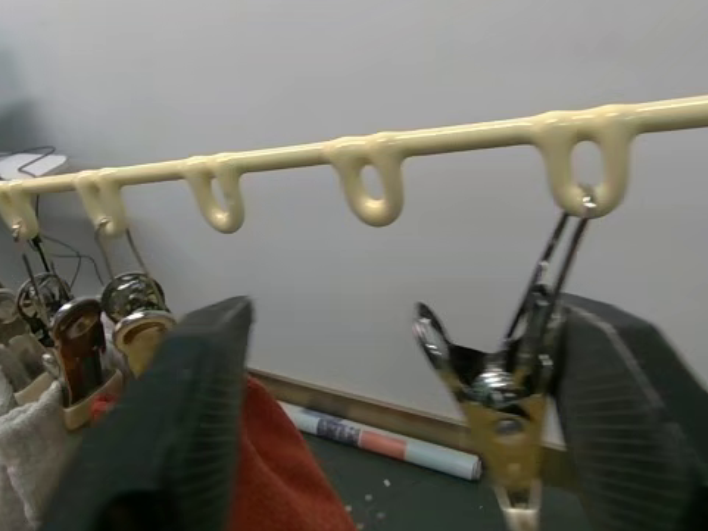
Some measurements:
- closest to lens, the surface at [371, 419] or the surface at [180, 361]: The surface at [180, 361].
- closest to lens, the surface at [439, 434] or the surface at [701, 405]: The surface at [701, 405].
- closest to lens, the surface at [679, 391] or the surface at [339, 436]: The surface at [679, 391].
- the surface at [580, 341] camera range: 0.089m.
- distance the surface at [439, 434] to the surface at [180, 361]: 1.090m.
